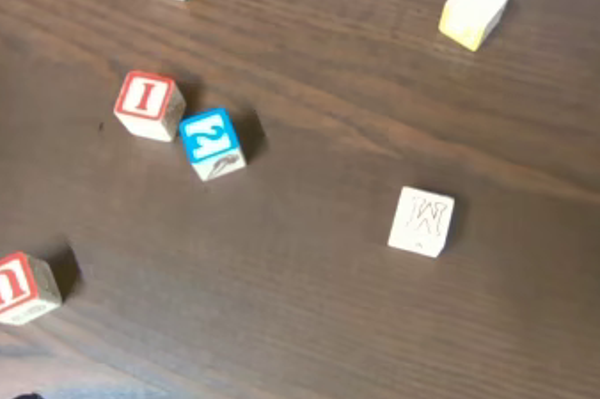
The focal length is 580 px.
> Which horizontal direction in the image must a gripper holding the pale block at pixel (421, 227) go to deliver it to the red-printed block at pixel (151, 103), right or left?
left
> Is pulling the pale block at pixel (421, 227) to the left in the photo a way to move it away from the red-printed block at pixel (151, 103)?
no
